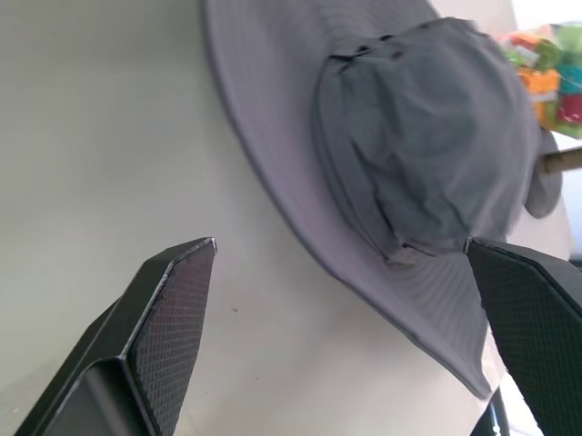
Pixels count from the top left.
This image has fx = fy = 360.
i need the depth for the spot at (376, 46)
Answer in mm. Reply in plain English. From the viewpoint of this photo, the spot at (376, 46) is 208 mm away.
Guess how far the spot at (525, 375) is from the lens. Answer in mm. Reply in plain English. The spot at (525, 375) is at a depth of 74 mm.
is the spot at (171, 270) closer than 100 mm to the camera yes
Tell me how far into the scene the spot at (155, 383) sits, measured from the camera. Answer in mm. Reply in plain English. The camera is separated from the spot at (155, 383) by 62 mm.
